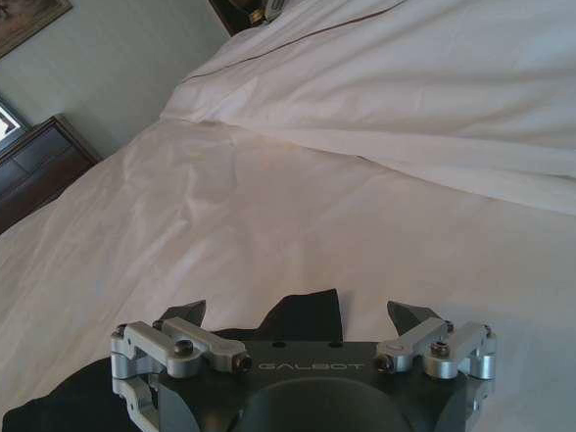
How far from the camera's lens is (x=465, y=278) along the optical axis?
232mm

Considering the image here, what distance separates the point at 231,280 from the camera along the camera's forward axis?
0.357m

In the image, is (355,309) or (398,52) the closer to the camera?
(355,309)

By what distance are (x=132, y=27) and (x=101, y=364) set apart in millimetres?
3316

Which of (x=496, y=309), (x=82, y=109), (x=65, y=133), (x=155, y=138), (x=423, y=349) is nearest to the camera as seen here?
(x=423, y=349)

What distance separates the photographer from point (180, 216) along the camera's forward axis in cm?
56.9

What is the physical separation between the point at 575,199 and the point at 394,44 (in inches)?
8.60

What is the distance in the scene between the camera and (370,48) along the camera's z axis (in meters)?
0.390

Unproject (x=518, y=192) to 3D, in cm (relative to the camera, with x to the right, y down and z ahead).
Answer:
(14.2, -1.4, 23.7)

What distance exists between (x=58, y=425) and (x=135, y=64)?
3.308 m

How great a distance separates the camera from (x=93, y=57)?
117.73 inches

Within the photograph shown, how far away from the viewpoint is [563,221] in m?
0.219

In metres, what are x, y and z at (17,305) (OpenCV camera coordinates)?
(-0.474, 0.156, 0.654)

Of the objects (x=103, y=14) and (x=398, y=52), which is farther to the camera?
(x=103, y=14)

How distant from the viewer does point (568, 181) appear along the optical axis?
200 millimetres

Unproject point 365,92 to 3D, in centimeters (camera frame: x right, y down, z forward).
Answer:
(7.4, -11.7, 36.7)

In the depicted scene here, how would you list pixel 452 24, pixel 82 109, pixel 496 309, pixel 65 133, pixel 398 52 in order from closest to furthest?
pixel 496 309 < pixel 452 24 < pixel 398 52 < pixel 65 133 < pixel 82 109

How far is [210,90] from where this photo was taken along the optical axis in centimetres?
86.0

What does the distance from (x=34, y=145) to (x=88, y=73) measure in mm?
784

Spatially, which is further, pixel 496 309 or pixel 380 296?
pixel 380 296

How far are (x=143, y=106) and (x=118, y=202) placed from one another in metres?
2.754

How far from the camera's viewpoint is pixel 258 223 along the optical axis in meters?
0.405

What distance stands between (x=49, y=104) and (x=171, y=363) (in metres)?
3.493
